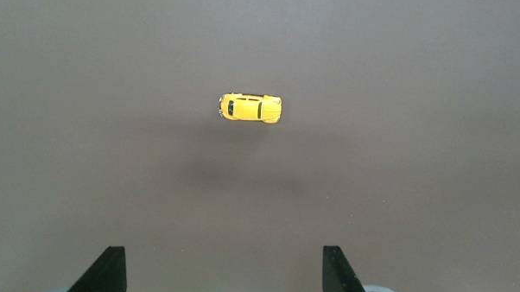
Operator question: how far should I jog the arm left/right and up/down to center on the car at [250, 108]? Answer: The move is 1.8 cm right and 5.4 cm up.
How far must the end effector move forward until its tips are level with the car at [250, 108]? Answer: That'd be 41.3 cm.
